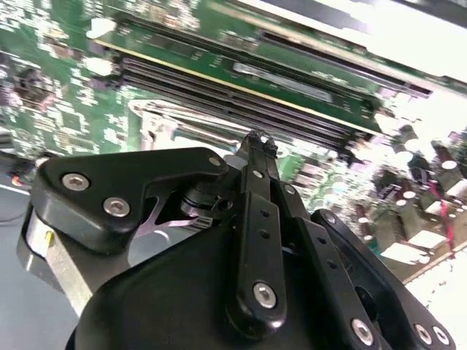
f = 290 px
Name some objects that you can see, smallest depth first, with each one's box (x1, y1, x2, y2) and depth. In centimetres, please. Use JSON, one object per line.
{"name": "black memory slot", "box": [260, 31, 432, 98], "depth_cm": 13.6}
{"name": "green circuit board", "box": [95, 26, 380, 133], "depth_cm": 13.8}
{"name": "black memory slot", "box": [115, 12, 380, 109], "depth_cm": 14.0}
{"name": "black memory slot", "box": [123, 58, 350, 139], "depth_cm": 16.5}
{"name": "black memory slot", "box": [123, 72, 344, 152], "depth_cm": 16.8}
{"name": "red wire", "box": [429, 182, 455, 259], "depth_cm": 16.8}

